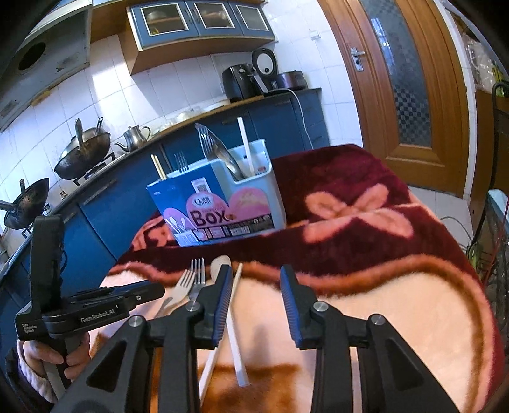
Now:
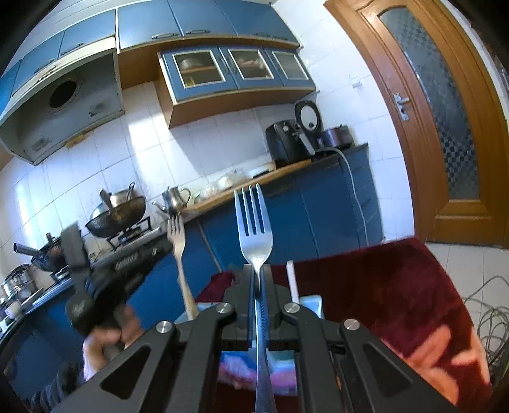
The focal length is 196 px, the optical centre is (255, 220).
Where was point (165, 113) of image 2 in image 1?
[128, 61]
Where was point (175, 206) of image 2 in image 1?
[136, 142]
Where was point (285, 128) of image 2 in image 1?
[241, 70]
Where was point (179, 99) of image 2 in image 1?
[144, 46]
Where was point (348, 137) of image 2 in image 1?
[301, 81]
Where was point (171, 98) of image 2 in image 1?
[137, 46]
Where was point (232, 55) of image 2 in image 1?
[197, 7]
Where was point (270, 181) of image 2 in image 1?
[225, 111]
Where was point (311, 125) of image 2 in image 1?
[267, 70]
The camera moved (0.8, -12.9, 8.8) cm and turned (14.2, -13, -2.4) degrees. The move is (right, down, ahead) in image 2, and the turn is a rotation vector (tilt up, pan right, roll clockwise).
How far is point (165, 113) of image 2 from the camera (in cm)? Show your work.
In image 1: (128, 61)
Lens distortion: too large to triangulate
Depth ≈ 94.8 cm
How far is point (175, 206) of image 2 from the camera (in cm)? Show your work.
In image 1: (136, 142)
Lens distortion: too large to triangulate
Depth ≈ 99.0 cm
